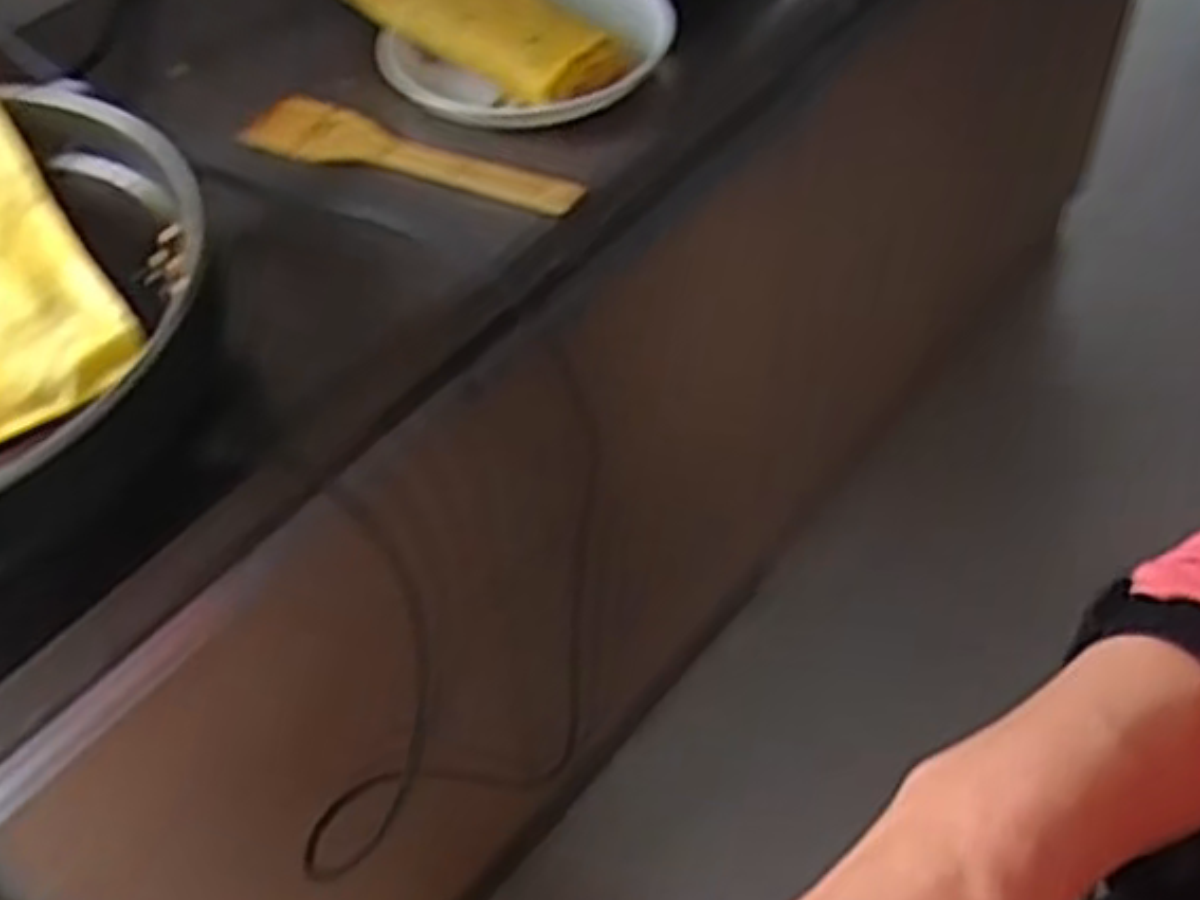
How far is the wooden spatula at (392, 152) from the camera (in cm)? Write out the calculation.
Edges: (254, 117), (581, 199)
True size ~ 22.4 cm
Apparent size = sqrt((581 - 254)**2 + (199 - 117)**2) = 337 px
Focal length ~ 1310 px
Depth = focal length * true size / apparent size = 1310 * 22.4 / 337 = 87.1 cm
